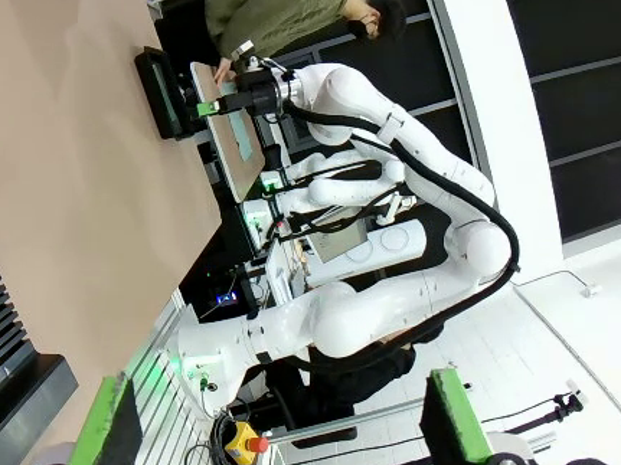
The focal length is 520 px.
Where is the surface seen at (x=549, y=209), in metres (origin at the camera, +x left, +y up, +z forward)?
(-2.396, 0.233, 4.866)

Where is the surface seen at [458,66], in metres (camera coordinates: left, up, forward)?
(-1.381, 1.527, 4.547)

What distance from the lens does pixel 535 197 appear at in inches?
190.34

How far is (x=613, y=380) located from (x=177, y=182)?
3412 millimetres

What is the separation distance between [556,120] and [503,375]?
261.8cm

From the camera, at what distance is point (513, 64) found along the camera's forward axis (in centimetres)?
446.7

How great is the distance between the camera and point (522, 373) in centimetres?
366.1

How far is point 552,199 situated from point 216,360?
183.19 inches

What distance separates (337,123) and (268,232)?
1367mm

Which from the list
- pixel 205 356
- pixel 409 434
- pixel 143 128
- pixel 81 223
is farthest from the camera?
pixel 409 434

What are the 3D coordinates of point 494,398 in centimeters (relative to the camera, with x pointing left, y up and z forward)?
(-135.8, -120.3, 353.7)

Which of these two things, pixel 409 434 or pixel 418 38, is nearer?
pixel 409 434

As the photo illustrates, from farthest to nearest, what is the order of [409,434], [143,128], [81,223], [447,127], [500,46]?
[447,127]
[500,46]
[409,434]
[143,128]
[81,223]

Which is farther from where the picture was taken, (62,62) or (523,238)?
(523,238)

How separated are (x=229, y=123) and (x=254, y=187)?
475 millimetres

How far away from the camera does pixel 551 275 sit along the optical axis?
4.913 metres

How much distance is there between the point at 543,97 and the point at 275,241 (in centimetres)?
358.8

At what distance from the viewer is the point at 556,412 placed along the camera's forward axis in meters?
0.706

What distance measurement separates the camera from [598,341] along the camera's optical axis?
3604 mm

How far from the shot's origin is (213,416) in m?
1.076

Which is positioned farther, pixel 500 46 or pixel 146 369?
pixel 500 46

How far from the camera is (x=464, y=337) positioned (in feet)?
14.636

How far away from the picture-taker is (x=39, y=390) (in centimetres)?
31.7
